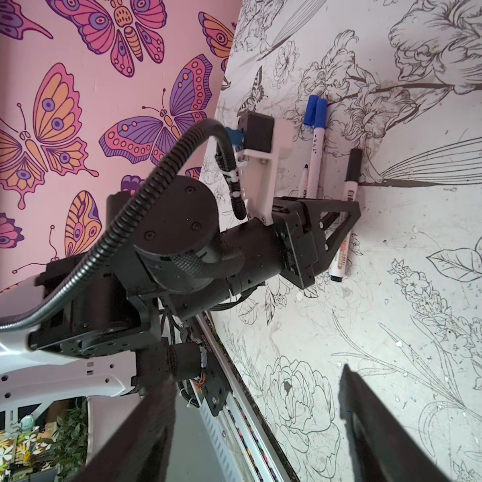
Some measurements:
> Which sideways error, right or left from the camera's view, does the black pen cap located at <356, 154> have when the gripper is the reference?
Right.
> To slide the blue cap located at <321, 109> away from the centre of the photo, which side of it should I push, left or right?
Left.
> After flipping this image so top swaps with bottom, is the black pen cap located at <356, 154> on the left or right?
Right.
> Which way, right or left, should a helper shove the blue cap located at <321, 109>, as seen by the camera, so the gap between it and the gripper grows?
Right.
